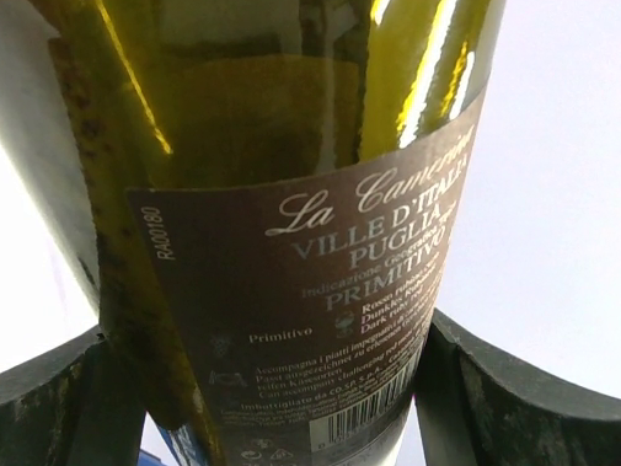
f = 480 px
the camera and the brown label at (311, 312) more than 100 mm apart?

no

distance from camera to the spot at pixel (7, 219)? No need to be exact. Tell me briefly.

About 576 mm.

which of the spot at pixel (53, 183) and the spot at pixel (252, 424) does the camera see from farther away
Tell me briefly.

the spot at pixel (252, 424)

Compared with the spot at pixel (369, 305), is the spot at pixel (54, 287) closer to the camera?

no

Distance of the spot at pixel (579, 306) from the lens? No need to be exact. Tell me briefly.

Somewhere near 584 mm.

